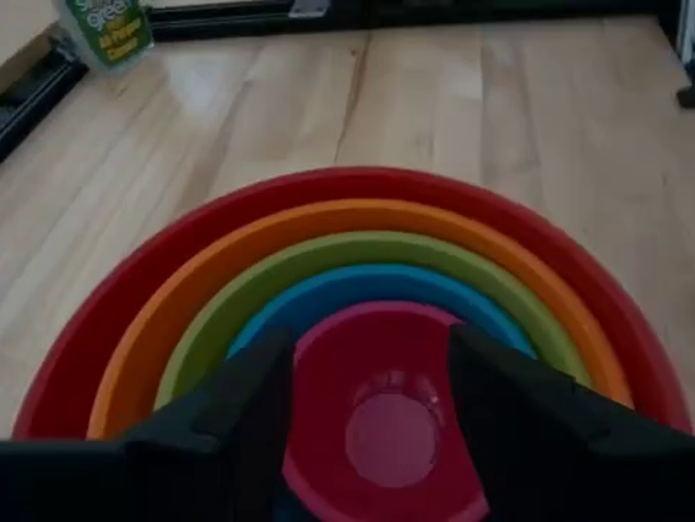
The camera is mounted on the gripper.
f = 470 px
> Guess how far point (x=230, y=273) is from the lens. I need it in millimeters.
257 mm
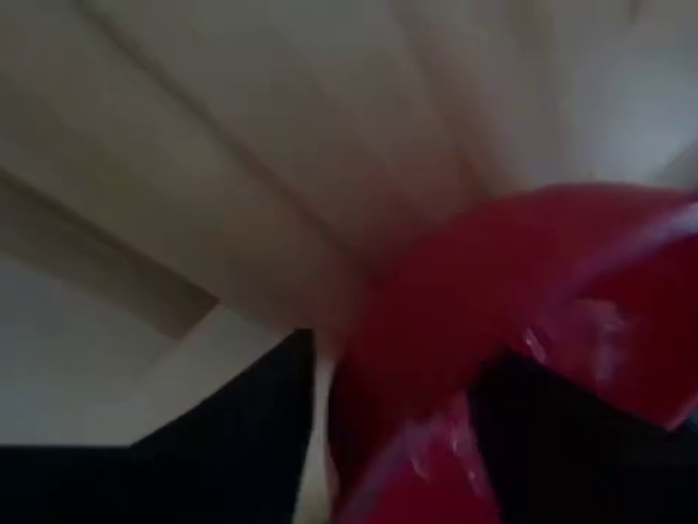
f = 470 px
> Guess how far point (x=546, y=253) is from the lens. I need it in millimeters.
83 mm
